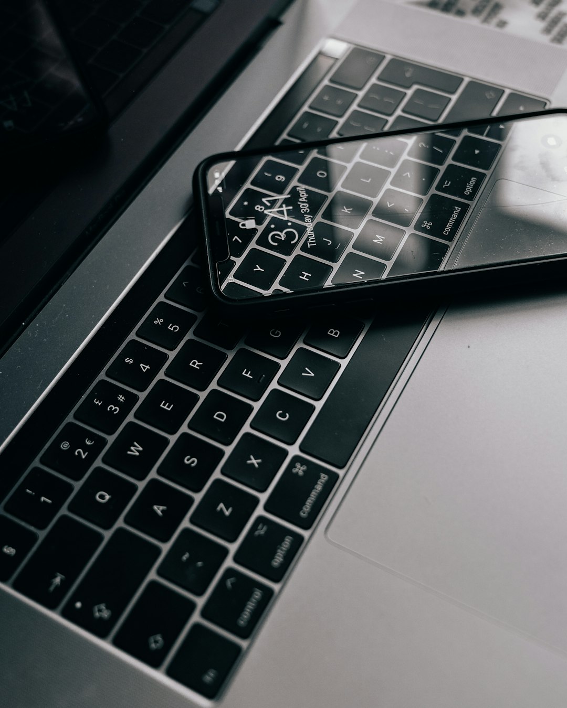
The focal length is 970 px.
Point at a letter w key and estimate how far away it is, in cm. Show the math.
Pixel: (135, 451)
Opposite edges: (107, 463), (163, 435)
Apparent size = sqrt((163 - 107)**2 + (463 - 435)**2) = 63 px
Actual size ~ 2.0 cm
Depth = focal length * actual size / apparent size = 970 * 2.0 / 63 = 30.8 cm
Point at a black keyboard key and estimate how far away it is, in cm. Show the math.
Pixel: (368, 389)
Opposite edges: (318, 459), (416, 307)
Apparent size = sqrt((416 - 318)**2 + (459 - 307)**2) = 181 px
Actual size ~ 5.8 cm
Depth = focal length * actual size / apparent size = 970 * 5.8 / 181 = 31.1 cm
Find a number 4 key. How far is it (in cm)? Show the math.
Pixel: (137, 365)
Opposite edges: (108, 376), (166, 354)
Apparent size = sqrt((166 - 108)**2 + (376 - 354)**2) = 62 px
Actual size ~ 2.0 cm
Depth = focal length * actual size / apparent size = 970 * 2.0 / 62 = 31.3 cm
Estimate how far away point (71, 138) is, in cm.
35.1
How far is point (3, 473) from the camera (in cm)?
29.9
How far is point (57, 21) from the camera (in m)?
0.341
